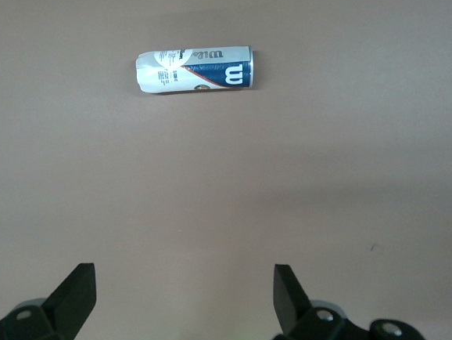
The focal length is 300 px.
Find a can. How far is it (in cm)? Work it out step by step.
Position in the image: (181, 70)
Opposite edges: (137, 73), (252, 66)
Apparent size = sqrt((252 - 137)^2 + (73 - 66)^2) = 115 px
Real size: about 20.6 cm
Distance from the camera = focal length * real size / apparent size = 300 * 20.6 / 115 = 53.7 cm
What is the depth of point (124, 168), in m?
0.64
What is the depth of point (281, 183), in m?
0.63
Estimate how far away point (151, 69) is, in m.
0.54
